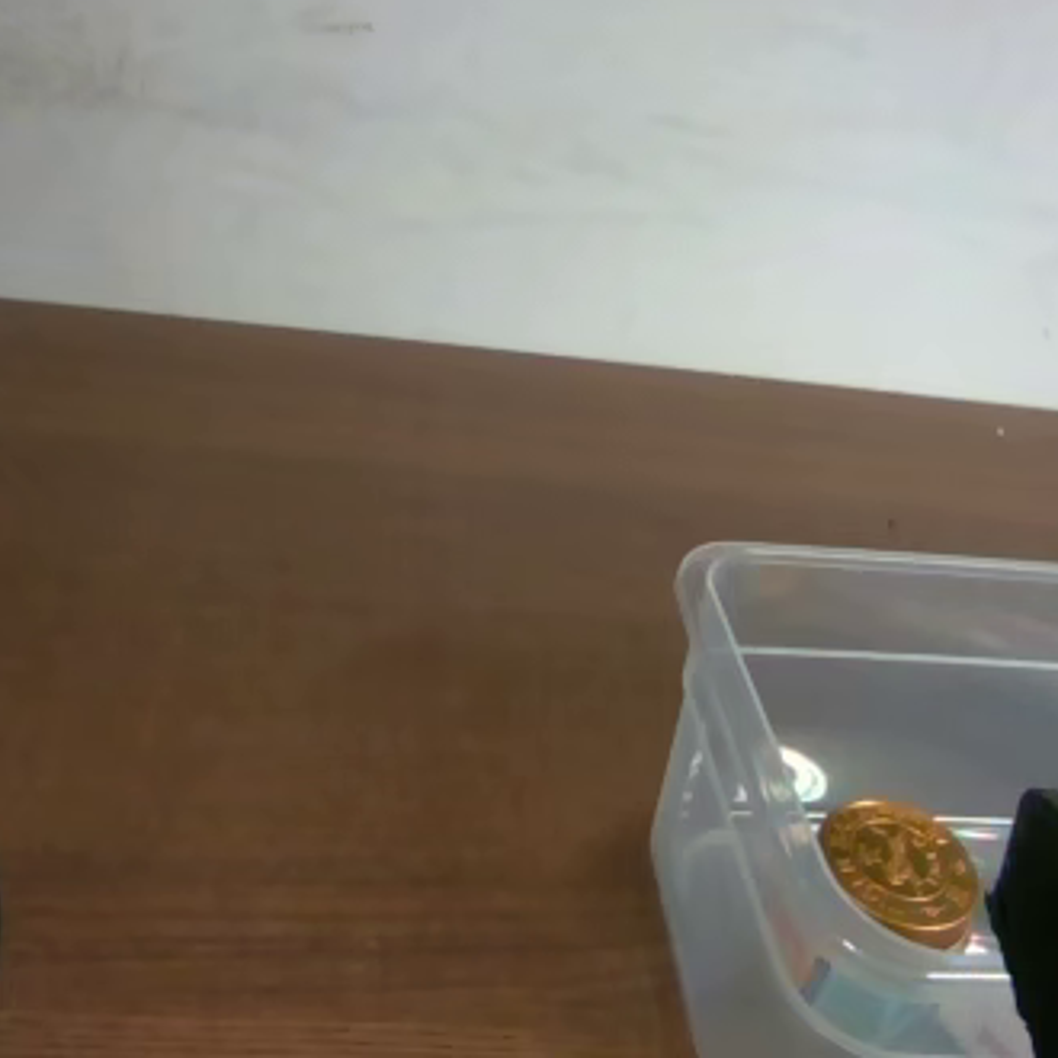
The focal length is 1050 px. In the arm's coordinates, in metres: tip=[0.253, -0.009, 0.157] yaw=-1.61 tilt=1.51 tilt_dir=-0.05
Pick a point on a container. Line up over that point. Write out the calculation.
Container: pixel (940, 684)
Where the gripper would land: below the picture
Gap right in the picture ≈ 0.145 m
Gap up in the picture ≈ 0.167 m
Picture right, in the arm's axes = (cos(yaw), sin(yaw)) = (cos(-1.61), sin(-1.61)) = (-0.039, -0.999)
Picture up, in the arm's axes = (-sin(yaw), cos(yaw)) = (0.999, -0.039)
Move = gap right × picture right + gap up × picture up = 0.145 × (-0.039, -0.999) + 0.167 × (0.999, -0.039) = (0.161, -0.151) m
Goal = tip + move = (0.253, -0.009) + (0.161, -0.151) = (0.414, -0.160) m
Length of the move = √(0.161² + (-0.151)²) = 0.221 m
Lined up before moving (within 0.02 m)? 0.221 ≥ 0.02, so no
